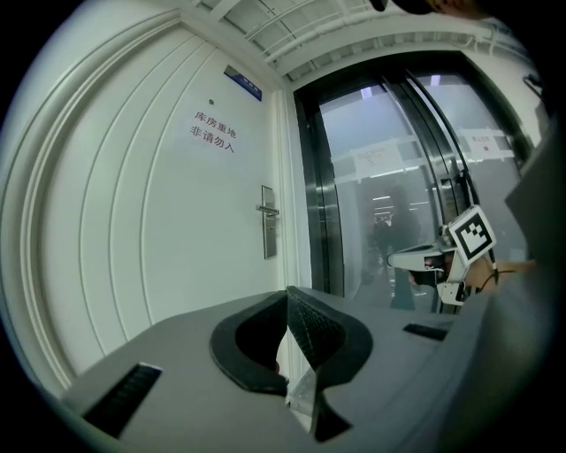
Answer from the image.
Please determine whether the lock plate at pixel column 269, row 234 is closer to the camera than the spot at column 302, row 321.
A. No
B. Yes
A

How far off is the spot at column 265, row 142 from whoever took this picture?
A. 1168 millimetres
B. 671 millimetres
B

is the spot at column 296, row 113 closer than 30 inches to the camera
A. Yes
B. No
B

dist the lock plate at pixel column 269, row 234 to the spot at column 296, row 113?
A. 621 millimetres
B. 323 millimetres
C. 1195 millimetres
C

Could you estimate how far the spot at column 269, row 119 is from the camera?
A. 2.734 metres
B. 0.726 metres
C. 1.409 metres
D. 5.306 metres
B

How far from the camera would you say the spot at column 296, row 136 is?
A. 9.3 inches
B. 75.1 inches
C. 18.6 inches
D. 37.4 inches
D

